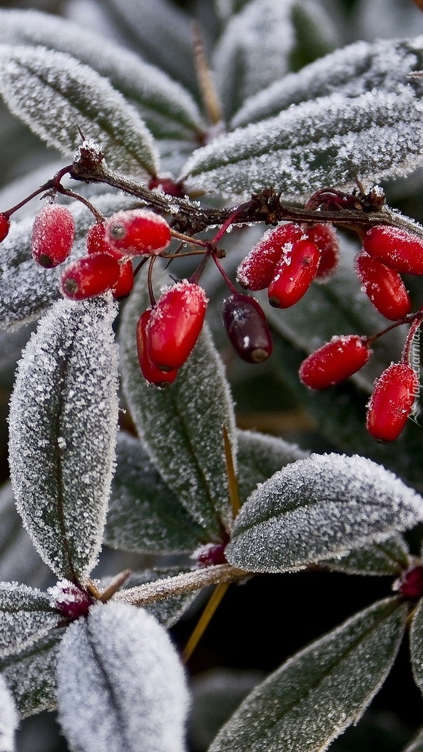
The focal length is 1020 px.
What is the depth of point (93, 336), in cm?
11.4
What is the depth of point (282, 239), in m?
0.117
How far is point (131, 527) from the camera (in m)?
0.140
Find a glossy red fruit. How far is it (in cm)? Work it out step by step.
Position in the image: (176, 324)
Edge pixels: (160, 368), (191, 282)
Size in the image = sqrt((191 - 160)**2 + (368 - 282)**2) = 91 px
Physical size ~ 1.0 cm
Depth = focal length * physical size / size in the image = 1020 * 1.0 / 91 = 11.2 cm
